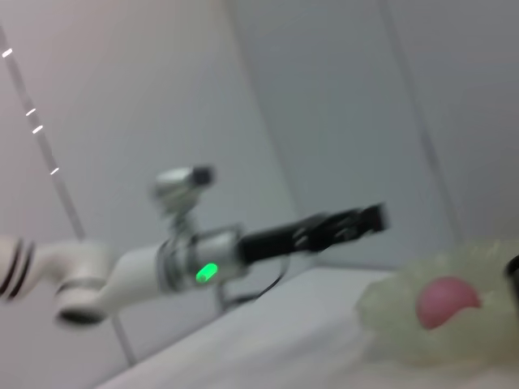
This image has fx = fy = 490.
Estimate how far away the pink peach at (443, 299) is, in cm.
53.0
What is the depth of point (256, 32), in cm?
90.1
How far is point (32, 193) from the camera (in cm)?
80.2
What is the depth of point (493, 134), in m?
0.568
